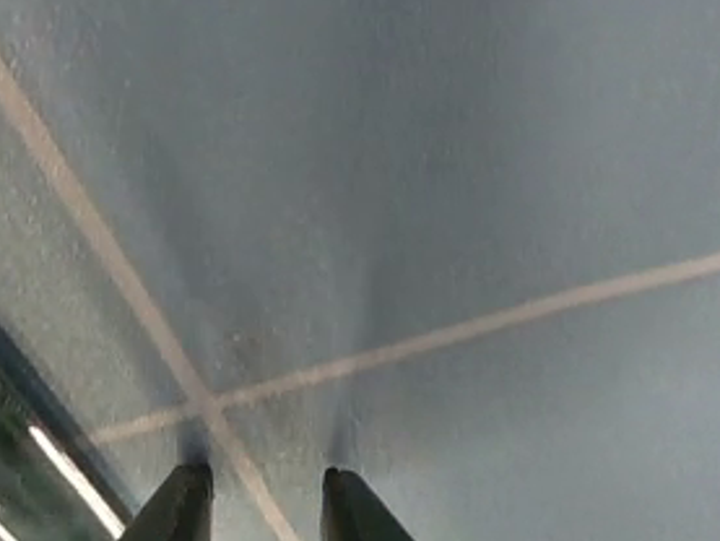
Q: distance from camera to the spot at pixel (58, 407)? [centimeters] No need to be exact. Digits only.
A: 13
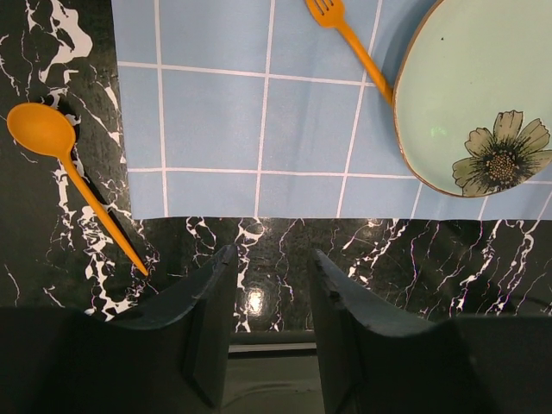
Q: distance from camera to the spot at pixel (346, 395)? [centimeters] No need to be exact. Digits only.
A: 7
